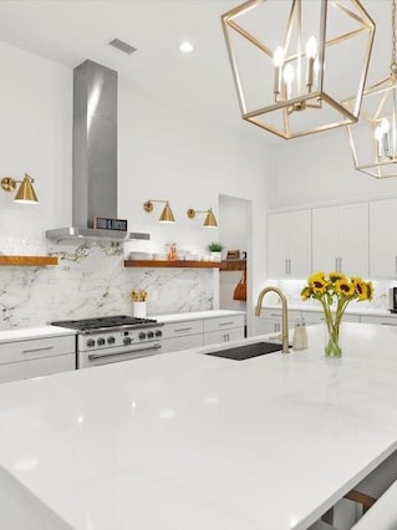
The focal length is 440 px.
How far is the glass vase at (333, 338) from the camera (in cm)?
249.8
